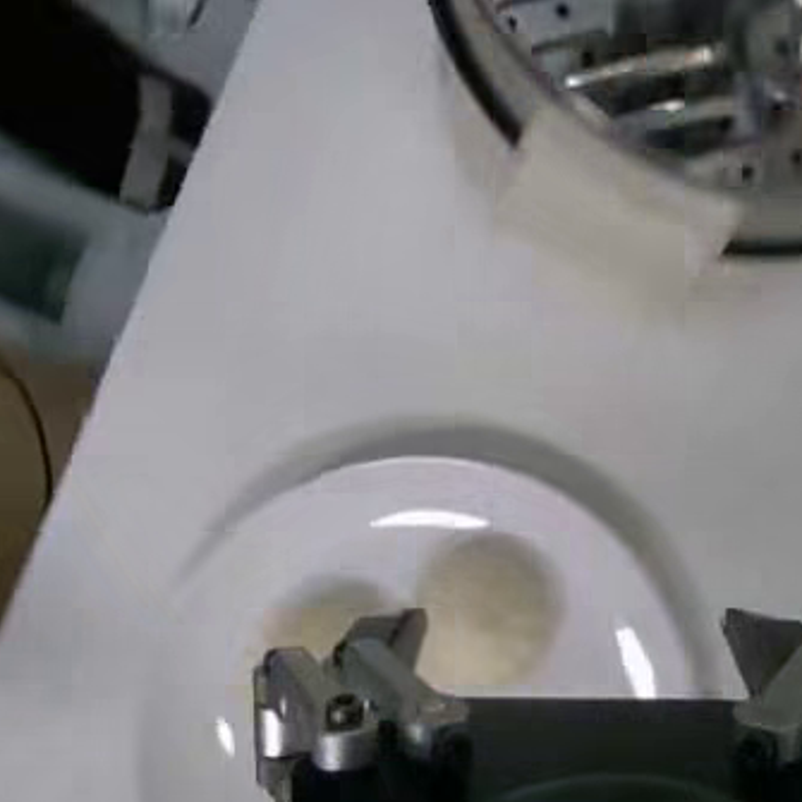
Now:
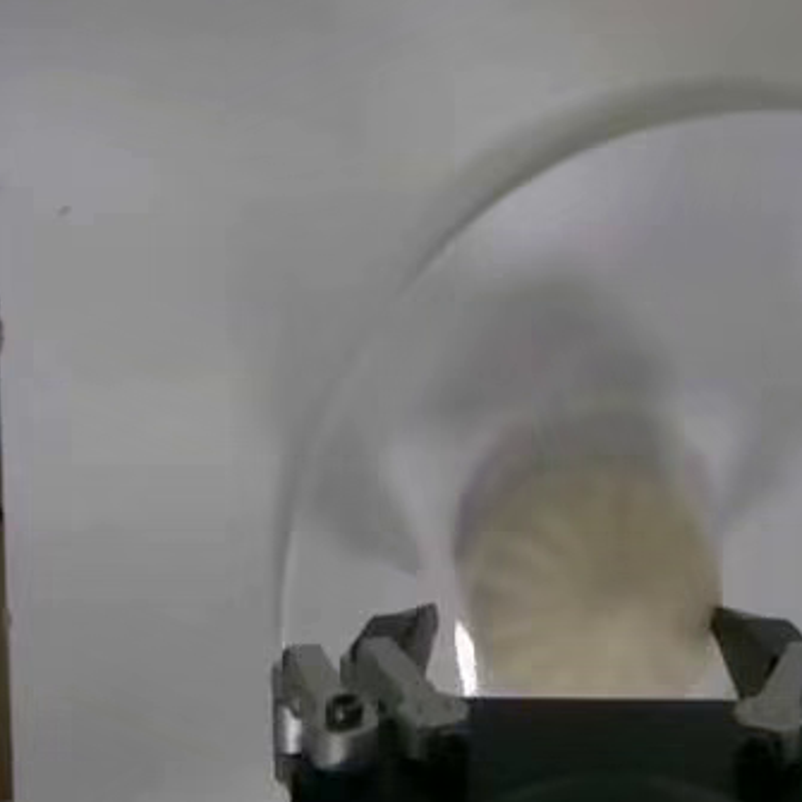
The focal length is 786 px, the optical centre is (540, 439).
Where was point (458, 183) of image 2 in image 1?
[356, 433]
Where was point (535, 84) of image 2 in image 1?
[420, 397]
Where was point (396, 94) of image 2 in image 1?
[344, 373]
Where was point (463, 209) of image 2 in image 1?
[352, 447]
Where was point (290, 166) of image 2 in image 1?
[273, 389]
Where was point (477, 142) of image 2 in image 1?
[376, 415]
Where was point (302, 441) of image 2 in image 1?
[215, 533]
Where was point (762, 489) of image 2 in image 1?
[442, 662]
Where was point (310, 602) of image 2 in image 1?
[177, 621]
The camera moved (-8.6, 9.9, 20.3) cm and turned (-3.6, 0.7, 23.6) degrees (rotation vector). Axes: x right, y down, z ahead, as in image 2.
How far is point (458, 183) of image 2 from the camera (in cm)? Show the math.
Same point in image 1: (356, 433)
Lens distortion: small
Without the rotation = (356, 433) rotated by (3.6, -0.7, -23.6) degrees = (349, 461)
Shift in y = 461 - 183 = 278 px
Pixels from centre = 461 - 439 = 22 px
Depth = (focal length * move down - pixels from centre * move ahead) / shift = (786 * 9.9 - 22 * 20.3) / 278 = (7781.4 - 446.6) / 278 = 7334.8 / 278 = 26.4 cm
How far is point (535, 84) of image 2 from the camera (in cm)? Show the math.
Same point in image 1: (420, 397)
Lens distortion: small
Without the rotation = (420, 397) rotated by (3.6, -0.7, -23.6) degrees = (393, 402)
Shift in y = 402 - 84 = 318 px
Pixels from centre = 402 - 439 = -37 px
Depth = (focal length * move down - pixels from centre * move ahead) / shift = (786 * 9.9 - (-37) * 20.3) / 318 = (7781.4 - (-751.1)) / 318 = 8532.5 / 318 = 26.8 cm
